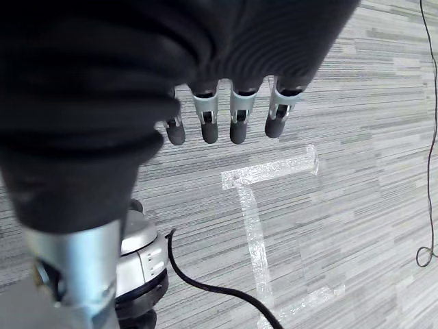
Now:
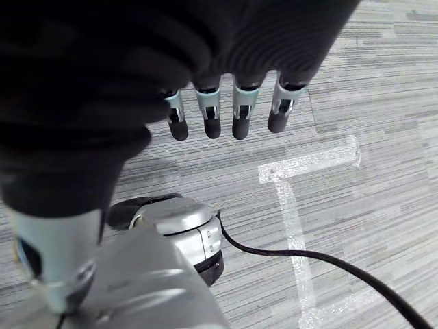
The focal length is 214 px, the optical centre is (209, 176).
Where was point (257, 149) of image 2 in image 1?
[221, 155]
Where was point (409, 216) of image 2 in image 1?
[361, 220]
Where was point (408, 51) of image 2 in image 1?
[366, 66]
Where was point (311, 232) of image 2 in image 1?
[271, 237]
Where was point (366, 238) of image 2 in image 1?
[322, 242]
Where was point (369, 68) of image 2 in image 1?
[329, 81]
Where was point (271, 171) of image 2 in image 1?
[234, 177]
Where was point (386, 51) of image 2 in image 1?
[345, 66]
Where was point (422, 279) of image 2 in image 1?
[372, 280]
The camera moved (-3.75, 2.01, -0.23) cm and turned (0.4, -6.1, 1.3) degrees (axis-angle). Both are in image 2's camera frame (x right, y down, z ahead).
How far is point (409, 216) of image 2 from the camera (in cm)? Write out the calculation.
Match in image 1: (361, 220)
Lens distortion: small
Without the rotation = (361, 220) rotated by (-0.4, 6.1, -1.3) degrees = (400, 221)
Shift in x = 400 - 409 = -9 px, too small to triangulate
Estimated depth: about 70.5 cm
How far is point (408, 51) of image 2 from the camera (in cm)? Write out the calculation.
Match in image 1: (366, 66)
Lens distortion: small
Without the rotation = (366, 66) rotated by (-0.4, 6.1, -1.3) degrees = (401, 54)
Shift in x = 401 - 408 = -7 px, too small to triangulate
Estimated depth: about 71.4 cm
